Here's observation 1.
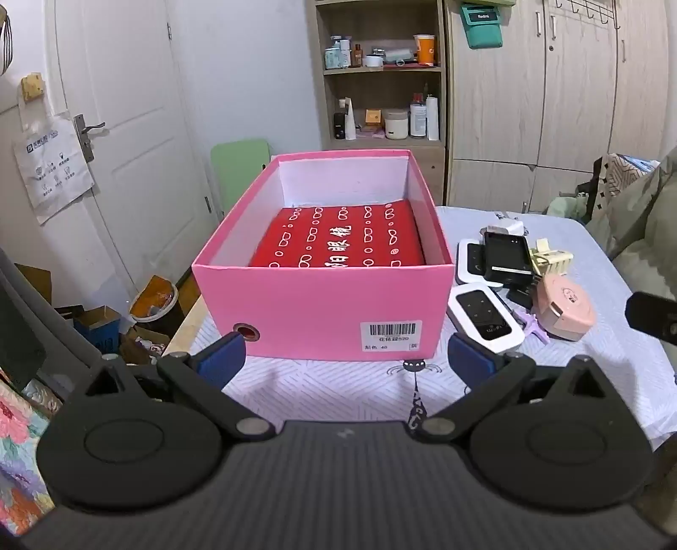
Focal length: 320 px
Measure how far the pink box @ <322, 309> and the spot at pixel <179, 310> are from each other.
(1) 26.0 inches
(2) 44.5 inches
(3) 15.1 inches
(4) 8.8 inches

(2)

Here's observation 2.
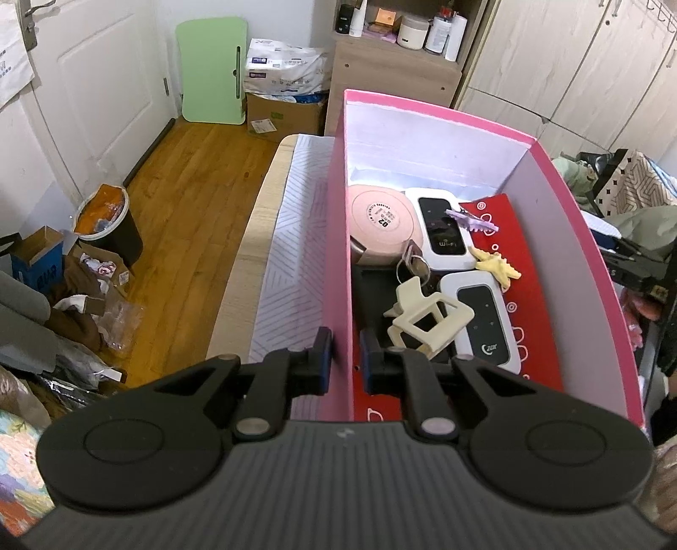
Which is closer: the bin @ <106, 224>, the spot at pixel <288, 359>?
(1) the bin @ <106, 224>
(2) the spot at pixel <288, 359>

(2)

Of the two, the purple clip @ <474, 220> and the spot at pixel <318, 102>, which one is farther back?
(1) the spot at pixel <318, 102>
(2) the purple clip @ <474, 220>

(1)

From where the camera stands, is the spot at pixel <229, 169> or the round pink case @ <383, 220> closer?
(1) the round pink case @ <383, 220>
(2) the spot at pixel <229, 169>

(1)

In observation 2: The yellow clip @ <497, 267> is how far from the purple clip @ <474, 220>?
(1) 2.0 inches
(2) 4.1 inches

(1)

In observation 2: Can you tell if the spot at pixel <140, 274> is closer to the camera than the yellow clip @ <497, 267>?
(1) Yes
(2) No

(2)

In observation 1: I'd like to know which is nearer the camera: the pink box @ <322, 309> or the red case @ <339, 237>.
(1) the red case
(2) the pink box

(2)

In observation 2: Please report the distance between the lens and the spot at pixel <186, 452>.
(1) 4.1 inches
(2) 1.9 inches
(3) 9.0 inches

(2)

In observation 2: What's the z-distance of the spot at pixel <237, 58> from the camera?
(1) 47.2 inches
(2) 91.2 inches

(1)

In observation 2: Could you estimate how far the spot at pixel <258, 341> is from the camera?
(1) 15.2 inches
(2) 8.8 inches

(2)

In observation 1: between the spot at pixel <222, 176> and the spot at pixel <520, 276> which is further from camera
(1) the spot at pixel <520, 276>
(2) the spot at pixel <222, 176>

(2)

